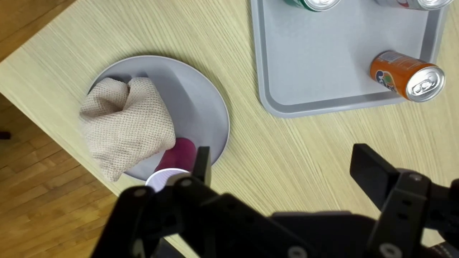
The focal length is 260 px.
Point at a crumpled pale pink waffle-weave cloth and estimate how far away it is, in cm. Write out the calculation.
Location: (127, 129)
Opposite edges: (100, 82), (145, 158)
Span in pixels = sqrt((145 - 100)^2 + (158 - 82)^2) = 88 px
True span: about 14.7 cm
Depth = focal length * true span / span in pixels = 260 * 14.7 / 88 = 43.4 cm
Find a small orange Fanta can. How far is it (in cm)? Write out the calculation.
Location: (407, 76)
Opposite edges: (400, 95), (413, 57)
Span in pixels = sqrt((413 - 400)^2 + (95 - 57)^2) = 40 px
True span: about 6.0 cm
Depth = focal length * true span / span in pixels = 260 * 6.0 / 40 = 39.0 cm
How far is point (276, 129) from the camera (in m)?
0.514
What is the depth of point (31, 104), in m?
0.471
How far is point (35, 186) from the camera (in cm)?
143.9
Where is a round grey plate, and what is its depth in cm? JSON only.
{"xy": [207, 111], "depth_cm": 48.7}
